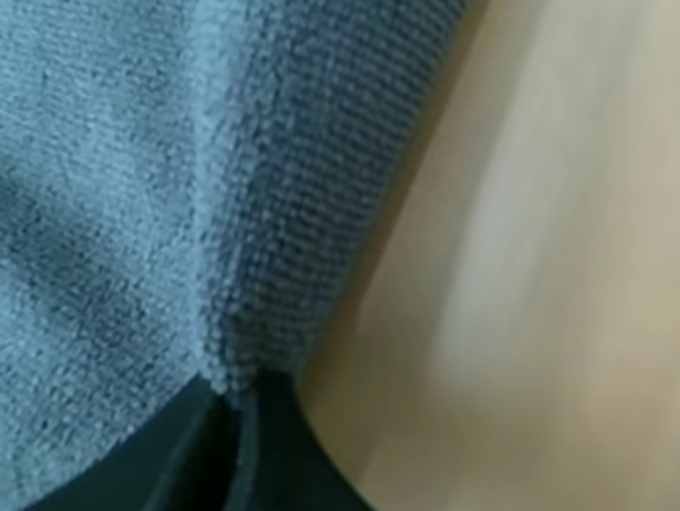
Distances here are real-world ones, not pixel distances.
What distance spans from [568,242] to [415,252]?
0.03m

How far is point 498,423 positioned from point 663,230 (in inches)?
1.52

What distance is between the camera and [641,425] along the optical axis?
112 mm

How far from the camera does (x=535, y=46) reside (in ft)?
0.39

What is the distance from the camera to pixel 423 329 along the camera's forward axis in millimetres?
128

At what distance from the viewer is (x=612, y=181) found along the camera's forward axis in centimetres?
11.4

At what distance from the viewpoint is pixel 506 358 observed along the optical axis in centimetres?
12.1

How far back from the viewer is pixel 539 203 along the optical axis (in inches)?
4.68

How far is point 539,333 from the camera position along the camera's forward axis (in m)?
0.12

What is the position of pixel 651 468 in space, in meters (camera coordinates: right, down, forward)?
(0.044, 0.030, 0.111)

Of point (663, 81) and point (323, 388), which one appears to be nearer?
point (663, 81)

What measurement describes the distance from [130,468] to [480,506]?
6.3 cm

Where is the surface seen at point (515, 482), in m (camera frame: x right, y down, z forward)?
(0.027, 0.035, 0.120)

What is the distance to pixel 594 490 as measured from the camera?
114 mm

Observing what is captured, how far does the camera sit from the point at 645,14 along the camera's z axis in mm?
112

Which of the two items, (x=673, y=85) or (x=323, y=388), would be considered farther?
(x=323, y=388)

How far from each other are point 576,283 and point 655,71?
1.33 inches

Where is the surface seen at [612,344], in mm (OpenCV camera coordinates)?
(40, 13, 114)

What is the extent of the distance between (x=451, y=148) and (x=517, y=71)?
0.02m

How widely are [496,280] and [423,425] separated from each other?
1.06 inches
